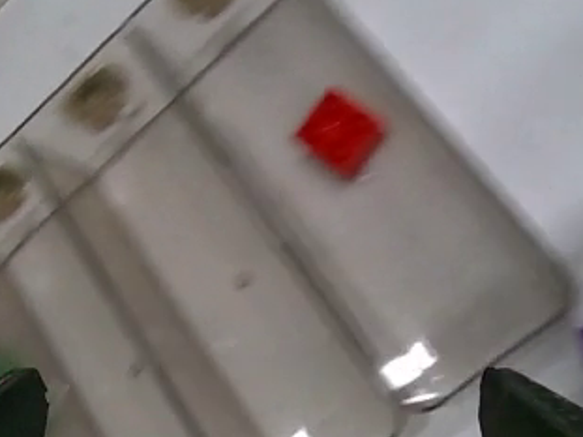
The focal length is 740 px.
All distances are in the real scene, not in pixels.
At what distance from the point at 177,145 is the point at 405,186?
13.0cm

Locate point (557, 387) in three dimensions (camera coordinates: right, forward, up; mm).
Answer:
(115, 311, -73)

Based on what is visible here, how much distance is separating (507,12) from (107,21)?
8.92 inches

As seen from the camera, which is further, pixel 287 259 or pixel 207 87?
pixel 207 87

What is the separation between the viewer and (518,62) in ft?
1.140

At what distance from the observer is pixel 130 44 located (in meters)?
0.366

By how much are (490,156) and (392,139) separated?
4.7cm

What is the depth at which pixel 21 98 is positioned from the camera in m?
0.457

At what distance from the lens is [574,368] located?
31.0 cm

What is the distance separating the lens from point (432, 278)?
0.341 meters

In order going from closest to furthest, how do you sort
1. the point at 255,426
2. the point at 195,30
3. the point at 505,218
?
the point at 505,218
the point at 255,426
the point at 195,30

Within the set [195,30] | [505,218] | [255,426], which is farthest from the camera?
[195,30]

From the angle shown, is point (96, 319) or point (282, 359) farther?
point (96, 319)

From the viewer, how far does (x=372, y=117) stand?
351 mm

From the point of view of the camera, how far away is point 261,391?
360 millimetres

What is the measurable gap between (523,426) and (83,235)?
33.9 centimetres

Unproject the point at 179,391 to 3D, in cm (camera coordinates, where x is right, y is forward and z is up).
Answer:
(-5.9, 37.7, -9.1)

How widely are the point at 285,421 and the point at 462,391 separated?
0.087 meters

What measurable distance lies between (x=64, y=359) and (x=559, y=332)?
26.3 centimetres

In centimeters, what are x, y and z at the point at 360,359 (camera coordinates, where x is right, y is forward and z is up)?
(3.3, 34.6, -6.7)

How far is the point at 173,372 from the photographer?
1.248 feet

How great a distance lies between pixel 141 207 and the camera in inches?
16.06

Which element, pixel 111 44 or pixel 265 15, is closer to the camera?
pixel 111 44
